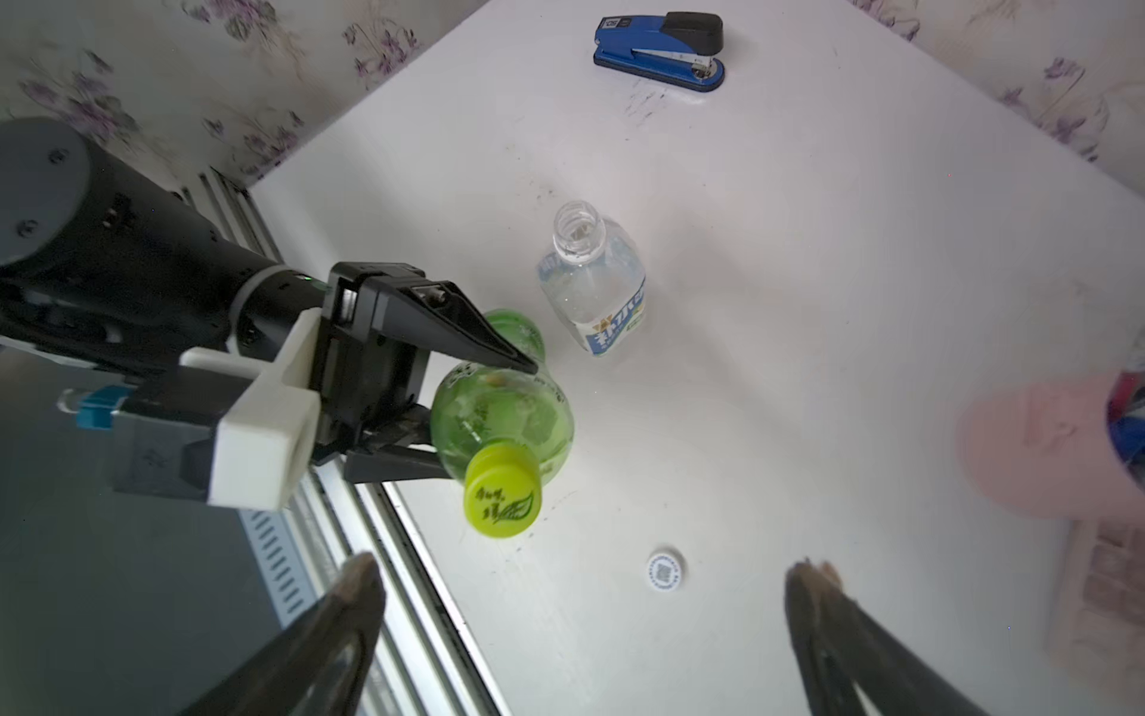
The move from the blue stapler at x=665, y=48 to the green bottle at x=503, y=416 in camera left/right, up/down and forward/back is 0.131 m to the left, 0.340 m down and 0.259 m back.
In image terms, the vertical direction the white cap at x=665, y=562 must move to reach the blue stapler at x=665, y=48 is up.
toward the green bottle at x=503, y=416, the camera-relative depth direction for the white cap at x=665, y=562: closer
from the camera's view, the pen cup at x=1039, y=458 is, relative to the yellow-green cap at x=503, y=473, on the right.
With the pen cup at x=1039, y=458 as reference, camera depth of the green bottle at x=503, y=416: closer.
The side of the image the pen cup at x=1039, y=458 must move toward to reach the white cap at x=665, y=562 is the left.
